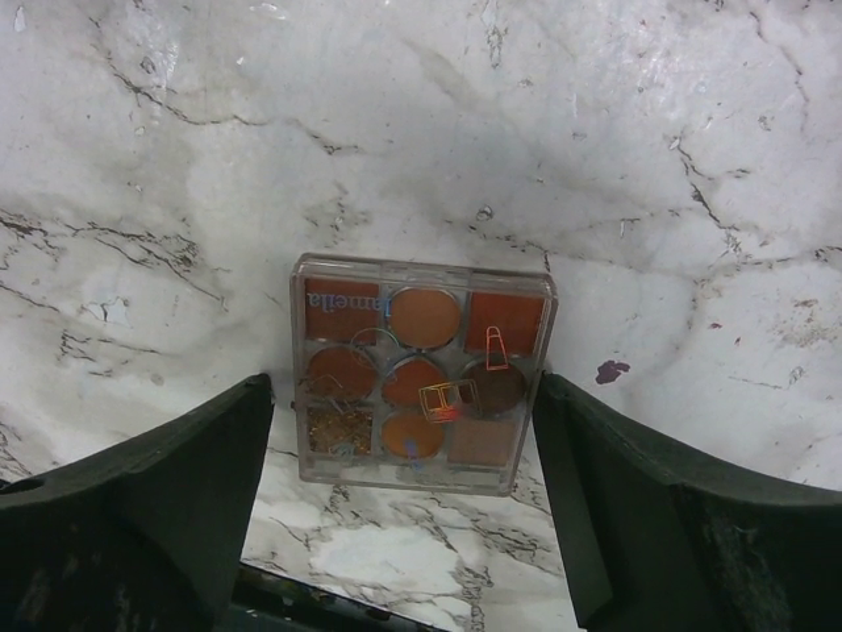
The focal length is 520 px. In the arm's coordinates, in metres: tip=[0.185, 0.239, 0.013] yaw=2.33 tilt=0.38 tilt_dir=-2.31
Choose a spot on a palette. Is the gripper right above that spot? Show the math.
Palette: pixel (419, 356)
Going straight down, the gripper lands at: (404, 387)
Gap right in the picture ≈ 0.005 m
Gap up in the picture ≈ 0.014 m
Picture right, in the arm's axes = (cos(yaw), sin(yaw)) = (cos(2.33), sin(2.33)) = (-0.688, 0.725)
Picture up, in the arm's axes = (-sin(yaw), cos(yaw)) = (-0.725, -0.688)
Move = gap right · picture right + gap up · picture up = 0.005 · (-0.688, 0.725) + 0.014 · (-0.725, -0.688) = (-0.014, -0.006) m
New position = tip + move = (0.185, 0.239) + (-0.014, -0.006) = (0.171, 0.233) m
Distance to move = √((-0.014)² + (-0.006)²) = 0.015 m
Lined up (within 0.02 m)? 0.015 < 0.02, so yes
